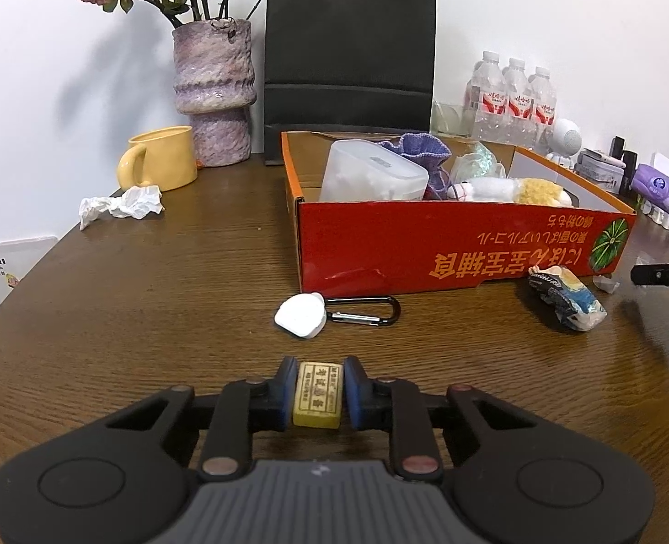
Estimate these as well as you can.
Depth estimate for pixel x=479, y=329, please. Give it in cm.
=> The camera is 20.5 cm from pixel x=479, y=329.
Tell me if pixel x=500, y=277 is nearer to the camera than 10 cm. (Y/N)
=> N.
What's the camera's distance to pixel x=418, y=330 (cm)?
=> Somewhere near 20.3 cm.
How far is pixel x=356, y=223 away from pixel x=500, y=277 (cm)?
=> About 12.8 cm apart.
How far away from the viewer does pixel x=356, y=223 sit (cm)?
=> It's roughly 19.4 cm from the lens.
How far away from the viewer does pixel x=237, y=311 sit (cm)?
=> About 21.5 cm from the camera.
